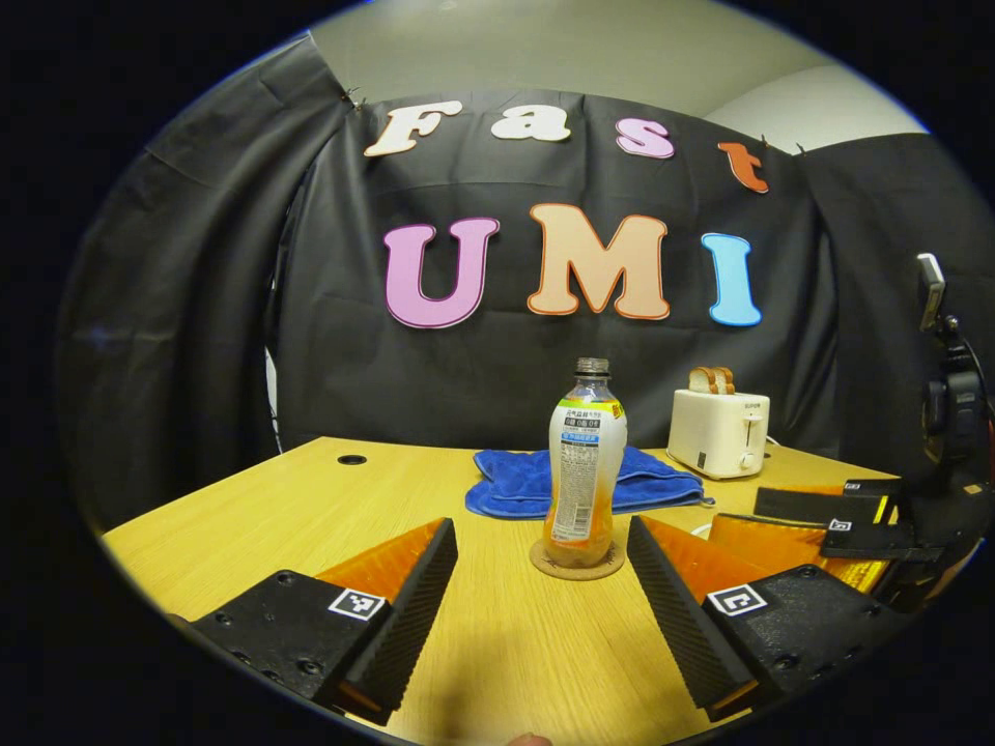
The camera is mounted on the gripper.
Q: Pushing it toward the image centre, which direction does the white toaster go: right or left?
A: left
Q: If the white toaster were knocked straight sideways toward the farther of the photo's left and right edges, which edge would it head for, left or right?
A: left
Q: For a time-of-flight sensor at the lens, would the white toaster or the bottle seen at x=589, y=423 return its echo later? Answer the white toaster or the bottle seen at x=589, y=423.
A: the white toaster
